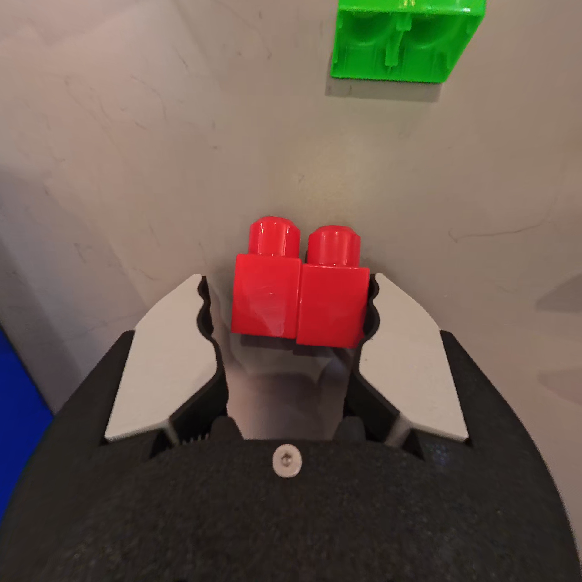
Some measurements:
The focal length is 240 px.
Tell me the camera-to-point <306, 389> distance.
around 5.7 in
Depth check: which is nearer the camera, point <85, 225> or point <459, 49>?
point <459, 49>
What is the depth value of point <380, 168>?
around 5.6 in
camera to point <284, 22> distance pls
around 5.6 in
